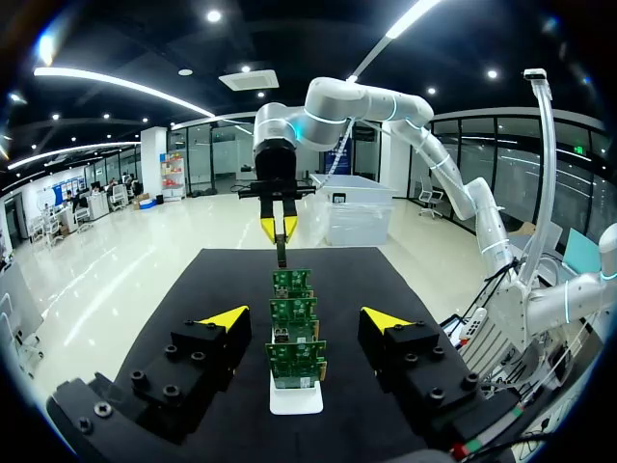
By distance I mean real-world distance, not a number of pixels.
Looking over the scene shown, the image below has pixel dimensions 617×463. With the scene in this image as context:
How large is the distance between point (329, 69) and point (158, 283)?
399.6 cm

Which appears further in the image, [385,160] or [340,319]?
[385,160]

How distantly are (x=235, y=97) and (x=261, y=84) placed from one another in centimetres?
126.1

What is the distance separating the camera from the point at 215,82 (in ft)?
8.882

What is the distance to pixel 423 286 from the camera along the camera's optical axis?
1.859m

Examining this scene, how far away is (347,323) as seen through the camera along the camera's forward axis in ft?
1.348

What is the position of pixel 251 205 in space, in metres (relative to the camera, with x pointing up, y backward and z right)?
(0.660, -4.448, -1.346)

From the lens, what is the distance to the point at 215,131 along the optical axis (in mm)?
4919

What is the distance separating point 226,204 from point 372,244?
355.8 cm

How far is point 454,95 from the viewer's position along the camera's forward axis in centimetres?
244.7

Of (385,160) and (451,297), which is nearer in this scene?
(451,297)

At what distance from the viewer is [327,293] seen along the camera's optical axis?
20.36 inches

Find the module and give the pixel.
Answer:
[281,253]

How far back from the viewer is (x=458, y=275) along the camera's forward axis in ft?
6.609

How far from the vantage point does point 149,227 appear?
3166 millimetres

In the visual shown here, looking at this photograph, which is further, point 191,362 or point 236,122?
point 236,122

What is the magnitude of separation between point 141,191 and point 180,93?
11.653ft

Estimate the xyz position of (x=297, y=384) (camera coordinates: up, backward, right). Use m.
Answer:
(-0.210, -0.229, -0.018)
